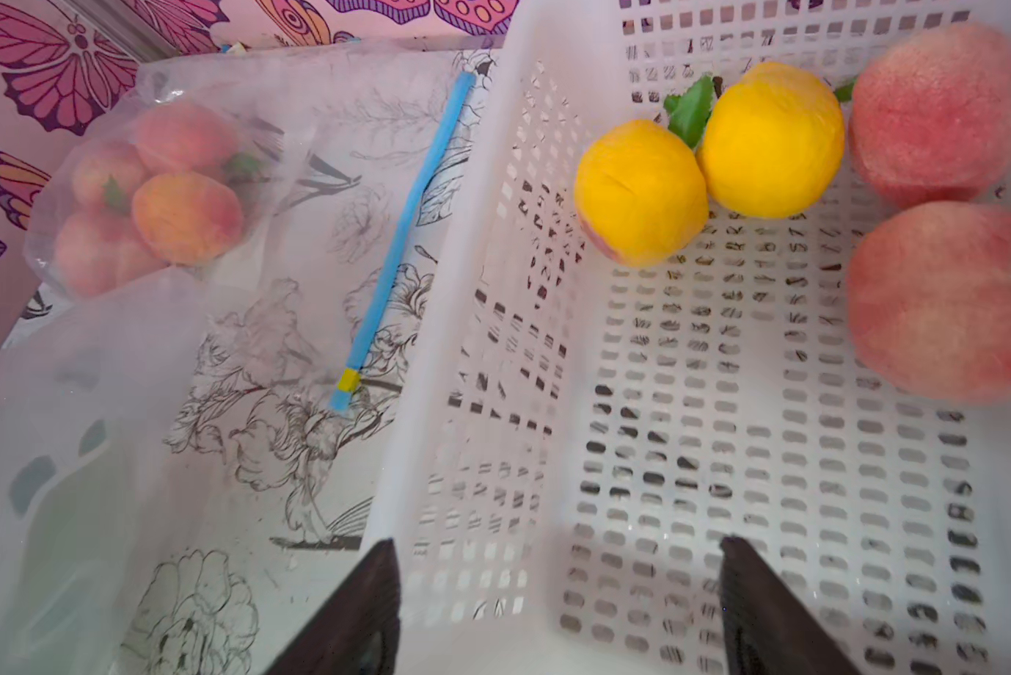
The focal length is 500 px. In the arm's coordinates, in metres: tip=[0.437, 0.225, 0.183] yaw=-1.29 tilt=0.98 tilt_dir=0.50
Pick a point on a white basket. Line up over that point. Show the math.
White basket: at (742, 427)
Spot straight below the gripper: (665, 569)
Gap right in the picture ≈ 0.044 m
Gap up in the picture ≈ 0.059 m
Picture right, in the arm's axes = (cos(yaw), sin(yaw)) = (cos(-1.29), sin(-1.29)) = (0.277, -0.961)
Picture up, in the arm's axes = (-sin(yaw), cos(yaw)) = (0.961, 0.277)
Move = gap right × picture right + gap up × picture up = 0.044 × (0.277, -0.961) + 0.059 × (0.961, 0.277) = (0.069, -0.026) m
Target = tip + move = (0.437, 0.225) + (0.069, -0.026) = (0.506, 0.199) m
Length of the move = √(0.069² + (-0.026)²) = 0.074 m
Already lined up (within 0.02 m)? 0.074 ≥ 0.02, so no
